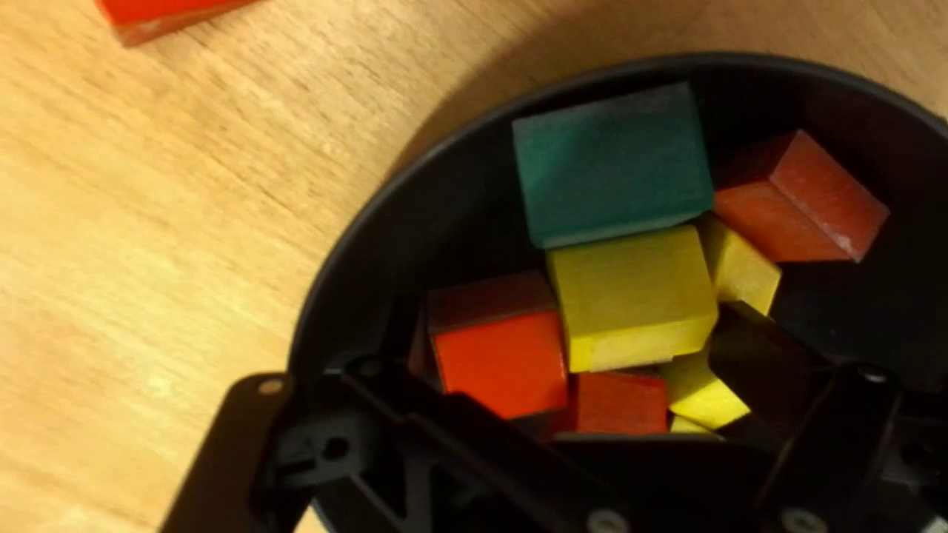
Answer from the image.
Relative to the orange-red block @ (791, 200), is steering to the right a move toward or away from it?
Toward.
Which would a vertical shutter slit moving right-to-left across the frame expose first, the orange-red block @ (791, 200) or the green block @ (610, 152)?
The orange-red block.
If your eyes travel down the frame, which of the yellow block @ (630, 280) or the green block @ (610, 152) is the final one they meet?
The yellow block.
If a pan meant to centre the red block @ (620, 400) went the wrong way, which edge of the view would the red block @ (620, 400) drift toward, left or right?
Right.
